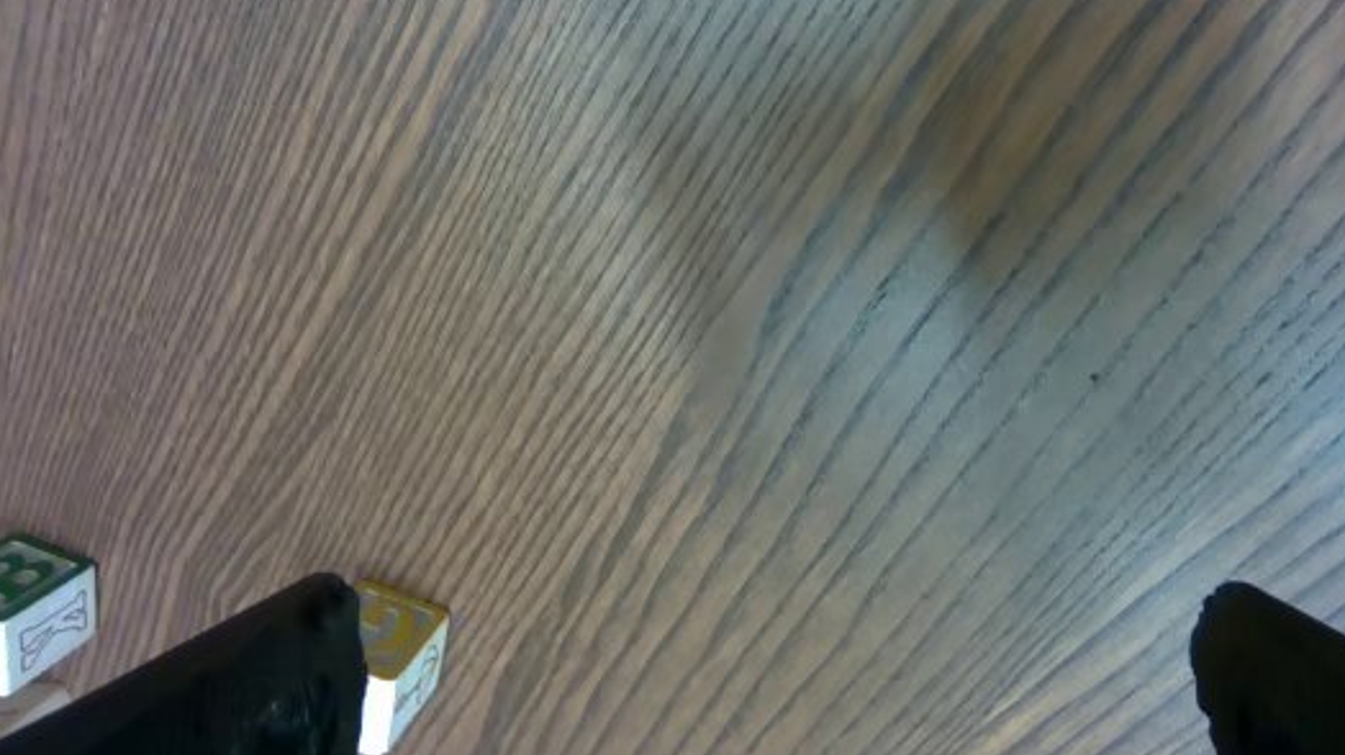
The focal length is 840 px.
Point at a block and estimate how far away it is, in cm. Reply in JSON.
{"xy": [39, 576], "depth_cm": 25.8}
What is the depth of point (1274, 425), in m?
0.191
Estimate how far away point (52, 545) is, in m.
0.267
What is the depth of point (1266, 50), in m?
0.165
